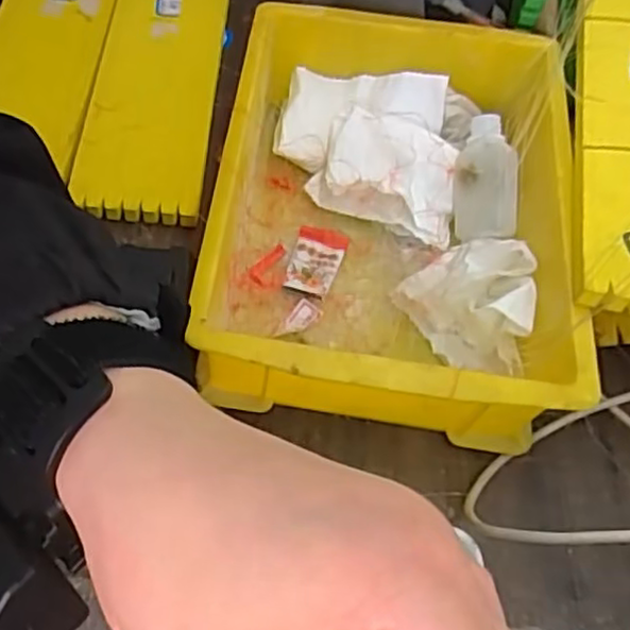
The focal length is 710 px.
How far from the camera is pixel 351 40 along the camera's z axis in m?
0.450

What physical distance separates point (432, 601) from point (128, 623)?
0.067 metres

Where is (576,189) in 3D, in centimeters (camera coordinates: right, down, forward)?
(12.7, -6.2, 37.4)

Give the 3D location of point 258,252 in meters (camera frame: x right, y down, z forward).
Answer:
(-0.034, -0.036, 0.410)

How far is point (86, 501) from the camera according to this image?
172 millimetres

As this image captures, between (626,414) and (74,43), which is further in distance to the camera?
(74,43)

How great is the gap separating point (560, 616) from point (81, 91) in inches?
16.17

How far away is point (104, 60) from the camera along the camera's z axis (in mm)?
478

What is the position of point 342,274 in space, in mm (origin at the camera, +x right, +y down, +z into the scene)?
(14, -23, 415)

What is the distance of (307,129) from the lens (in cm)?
44.0

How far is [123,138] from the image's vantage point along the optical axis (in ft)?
1.446

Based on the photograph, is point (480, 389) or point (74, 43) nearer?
point (480, 389)

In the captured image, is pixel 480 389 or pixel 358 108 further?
pixel 358 108

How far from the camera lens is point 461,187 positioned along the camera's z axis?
0.435 m

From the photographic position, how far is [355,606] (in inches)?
5.66

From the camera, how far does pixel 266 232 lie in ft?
1.378

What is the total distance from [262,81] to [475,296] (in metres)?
0.184

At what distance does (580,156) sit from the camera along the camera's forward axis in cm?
38.4

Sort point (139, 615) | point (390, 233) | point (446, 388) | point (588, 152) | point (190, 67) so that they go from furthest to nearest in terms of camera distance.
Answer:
point (190, 67) → point (390, 233) → point (588, 152) → point (446, 388) → point (139, 615)

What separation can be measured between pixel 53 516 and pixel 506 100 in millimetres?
370

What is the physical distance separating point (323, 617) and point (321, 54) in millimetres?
388

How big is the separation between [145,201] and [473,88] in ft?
0.698

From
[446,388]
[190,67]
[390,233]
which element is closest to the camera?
[446,388]
